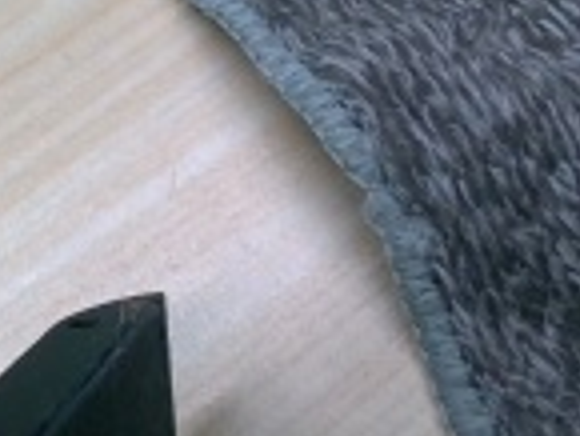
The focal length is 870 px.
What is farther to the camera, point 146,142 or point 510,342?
point 146,142

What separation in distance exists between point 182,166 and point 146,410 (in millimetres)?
50

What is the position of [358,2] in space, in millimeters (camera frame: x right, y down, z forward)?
(10, -29, 120)

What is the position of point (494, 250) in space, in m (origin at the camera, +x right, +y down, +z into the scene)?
(0.023, 0.004, 0.098)

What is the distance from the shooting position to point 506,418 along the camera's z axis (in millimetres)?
89

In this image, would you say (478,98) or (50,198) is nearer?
(478,98)

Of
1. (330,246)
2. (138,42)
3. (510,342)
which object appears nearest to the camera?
(510,342)

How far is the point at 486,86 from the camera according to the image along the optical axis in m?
0.108

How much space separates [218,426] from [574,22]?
7.0 cm

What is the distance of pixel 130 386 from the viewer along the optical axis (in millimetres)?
80

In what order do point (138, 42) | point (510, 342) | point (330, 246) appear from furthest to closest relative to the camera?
point (138, 42), point (330, 246), point (510, 342)

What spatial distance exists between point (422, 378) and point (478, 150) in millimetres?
28

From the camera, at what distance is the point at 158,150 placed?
0.424 feet

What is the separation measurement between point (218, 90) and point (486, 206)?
0.049m

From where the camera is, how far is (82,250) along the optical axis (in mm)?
123

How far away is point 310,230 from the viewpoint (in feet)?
0.392

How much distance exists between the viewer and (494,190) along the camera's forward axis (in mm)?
101

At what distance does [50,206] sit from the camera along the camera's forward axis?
0.415 feet

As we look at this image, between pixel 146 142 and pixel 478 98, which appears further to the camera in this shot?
pixel 146 142

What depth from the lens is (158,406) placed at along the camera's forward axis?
86mm

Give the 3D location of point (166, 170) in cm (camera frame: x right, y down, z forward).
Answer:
(-1.7, -0.6, 12.7)

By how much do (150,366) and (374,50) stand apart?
0.052m
